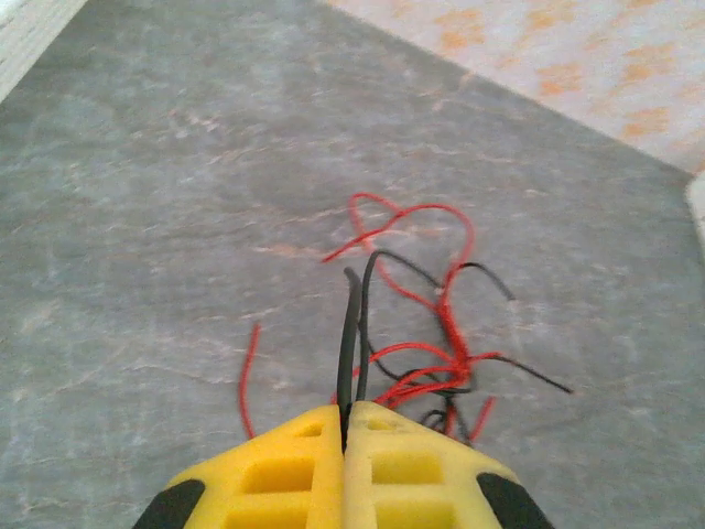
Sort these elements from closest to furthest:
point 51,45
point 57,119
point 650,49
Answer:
point 57,119
point 51,45
point 650,49

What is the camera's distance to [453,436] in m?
0.33

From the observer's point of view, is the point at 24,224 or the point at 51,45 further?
the point at 51,45

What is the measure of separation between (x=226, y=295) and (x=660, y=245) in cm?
52.4

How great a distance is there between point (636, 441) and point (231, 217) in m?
0.41

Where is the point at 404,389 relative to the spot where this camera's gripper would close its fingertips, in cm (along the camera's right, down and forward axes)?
(4.2, 5.9, 23.4)

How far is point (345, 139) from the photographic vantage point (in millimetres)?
407

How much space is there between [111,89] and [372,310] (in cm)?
27.0

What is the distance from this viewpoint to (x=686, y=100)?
0.53 metres

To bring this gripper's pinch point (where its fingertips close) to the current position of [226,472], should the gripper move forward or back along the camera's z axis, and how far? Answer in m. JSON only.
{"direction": "back", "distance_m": 0.029}

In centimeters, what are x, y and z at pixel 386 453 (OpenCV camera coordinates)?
(0.6, 3.1, 7.0)

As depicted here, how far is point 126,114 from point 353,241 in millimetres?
205

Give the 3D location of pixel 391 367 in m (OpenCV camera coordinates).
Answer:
(0.034, 0.079, 0.334)

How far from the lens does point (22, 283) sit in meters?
0.27

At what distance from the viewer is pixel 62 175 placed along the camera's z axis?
299mm

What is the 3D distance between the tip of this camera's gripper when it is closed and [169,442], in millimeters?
213

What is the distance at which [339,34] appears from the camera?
46.3 cm

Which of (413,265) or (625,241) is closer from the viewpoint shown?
(413,265)

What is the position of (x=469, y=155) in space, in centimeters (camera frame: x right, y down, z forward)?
(13.1, -11.7, 46.4)

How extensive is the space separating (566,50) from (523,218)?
21.0 centimetres

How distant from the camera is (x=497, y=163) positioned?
0.47 m

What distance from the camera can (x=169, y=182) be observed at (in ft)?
1.07

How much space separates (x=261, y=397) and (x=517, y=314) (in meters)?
0.25

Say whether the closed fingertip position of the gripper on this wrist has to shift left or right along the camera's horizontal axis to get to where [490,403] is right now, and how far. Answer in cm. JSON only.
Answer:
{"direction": "right", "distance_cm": 11.7}

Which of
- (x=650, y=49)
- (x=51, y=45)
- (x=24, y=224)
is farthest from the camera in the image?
(x=650, y=49)

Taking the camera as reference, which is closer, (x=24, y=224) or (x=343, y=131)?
(x=24, y=224)

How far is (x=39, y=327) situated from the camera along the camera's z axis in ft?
0.85
